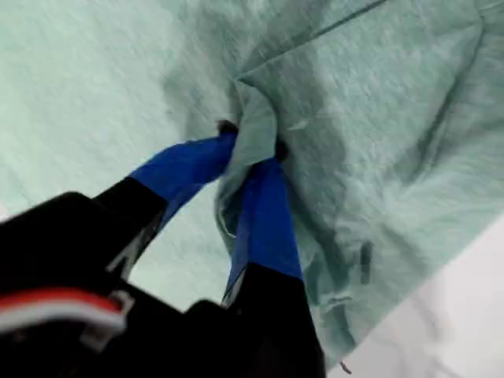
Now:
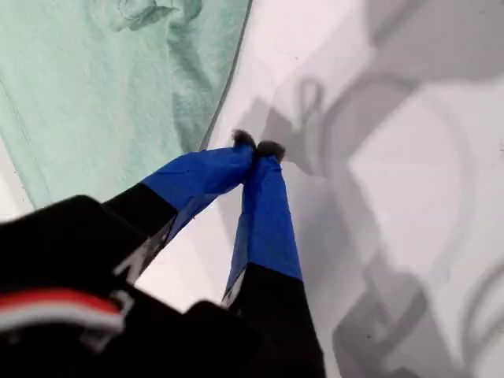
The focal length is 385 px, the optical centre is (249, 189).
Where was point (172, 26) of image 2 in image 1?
hidden
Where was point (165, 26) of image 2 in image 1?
hidden
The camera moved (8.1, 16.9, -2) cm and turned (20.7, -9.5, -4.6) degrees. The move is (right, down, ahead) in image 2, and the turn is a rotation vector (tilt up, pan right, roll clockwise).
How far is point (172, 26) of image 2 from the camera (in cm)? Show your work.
Match in image 1: hidden, so can't triangulate
Depth ≈ 18.7 cm
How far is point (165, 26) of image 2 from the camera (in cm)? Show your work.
Match in image 1: hidden, so can't triangulate
Depth ≈ 19.1 cm
